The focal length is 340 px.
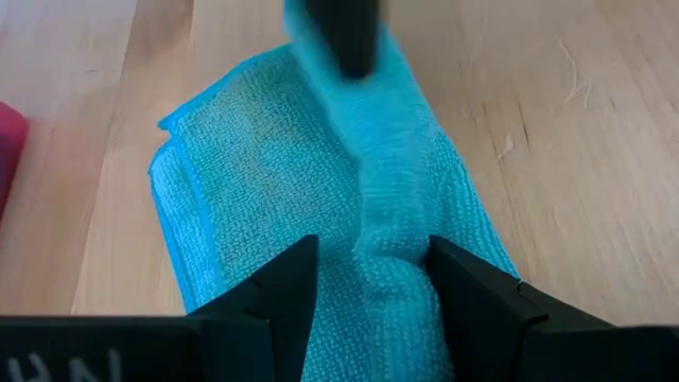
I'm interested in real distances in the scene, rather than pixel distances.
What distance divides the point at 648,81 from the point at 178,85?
0.637 feet

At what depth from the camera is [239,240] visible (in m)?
0.130

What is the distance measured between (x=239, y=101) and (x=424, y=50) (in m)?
0.082

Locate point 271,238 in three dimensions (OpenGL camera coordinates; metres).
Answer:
(-0.026, -0.016, -0.127)

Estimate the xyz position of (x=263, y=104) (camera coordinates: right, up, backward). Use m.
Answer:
(-0.034, 0.039, -0.148)

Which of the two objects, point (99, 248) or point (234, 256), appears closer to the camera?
point (234, 256)

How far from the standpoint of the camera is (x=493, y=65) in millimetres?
126

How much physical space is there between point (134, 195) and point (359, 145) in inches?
4.36

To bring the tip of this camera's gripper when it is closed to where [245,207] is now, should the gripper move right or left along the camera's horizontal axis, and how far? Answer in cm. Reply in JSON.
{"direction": "left", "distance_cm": 4.8}

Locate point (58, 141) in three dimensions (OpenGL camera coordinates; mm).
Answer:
(-157, 29, -188)

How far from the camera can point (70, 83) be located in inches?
8.03

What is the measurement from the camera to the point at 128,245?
0.488ft

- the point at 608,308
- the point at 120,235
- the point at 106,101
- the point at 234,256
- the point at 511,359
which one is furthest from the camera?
the point at 106,101

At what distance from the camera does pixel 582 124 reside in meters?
0.110

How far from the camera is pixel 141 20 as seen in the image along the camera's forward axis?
0.669 ft

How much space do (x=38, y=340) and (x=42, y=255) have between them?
0.563 ft

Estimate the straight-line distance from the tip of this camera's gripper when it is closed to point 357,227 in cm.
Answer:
1.3

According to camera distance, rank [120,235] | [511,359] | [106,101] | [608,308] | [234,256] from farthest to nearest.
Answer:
1. [106,101]
2. [120,235]
3. [234,256]
4. [608,308]
5. [511,359]

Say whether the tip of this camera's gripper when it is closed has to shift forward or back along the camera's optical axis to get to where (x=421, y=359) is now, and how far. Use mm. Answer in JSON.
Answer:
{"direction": "back", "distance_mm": 20}

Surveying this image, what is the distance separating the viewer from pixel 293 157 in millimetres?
136

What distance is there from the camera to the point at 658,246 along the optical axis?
94 millimetres

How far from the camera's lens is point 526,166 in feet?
0.364

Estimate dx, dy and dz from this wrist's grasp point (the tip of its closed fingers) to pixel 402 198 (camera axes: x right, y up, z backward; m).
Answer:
(0.009, 0.018, 0.003)

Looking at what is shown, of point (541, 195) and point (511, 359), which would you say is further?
point (541, 195)

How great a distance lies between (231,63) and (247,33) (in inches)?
0.72

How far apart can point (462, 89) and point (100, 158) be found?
0.175 meters

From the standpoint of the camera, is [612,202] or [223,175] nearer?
[612,202]
